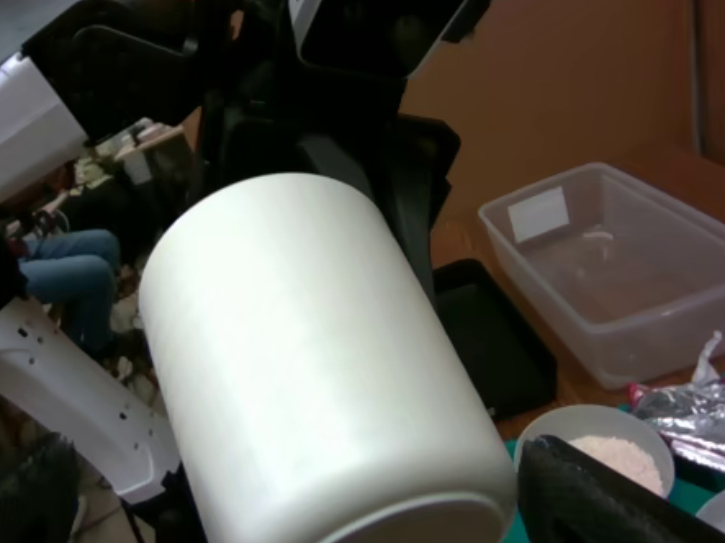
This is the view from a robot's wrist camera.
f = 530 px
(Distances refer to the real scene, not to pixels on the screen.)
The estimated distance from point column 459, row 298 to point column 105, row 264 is 1.508 m.
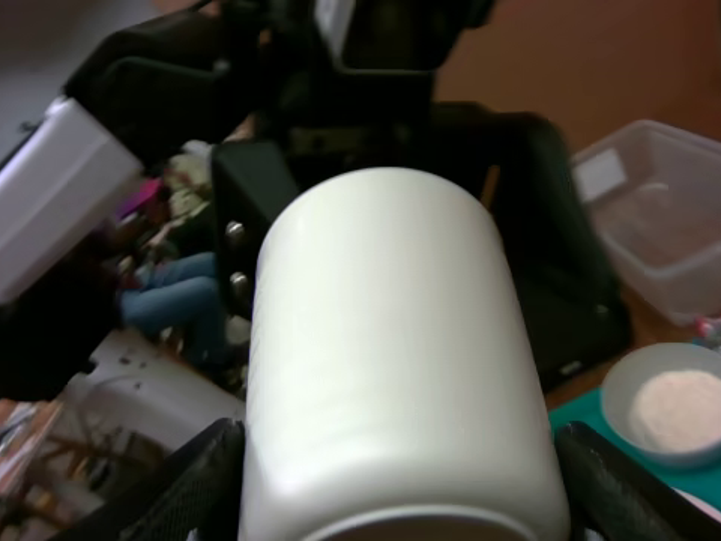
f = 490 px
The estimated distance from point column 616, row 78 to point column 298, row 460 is 0.976 m.
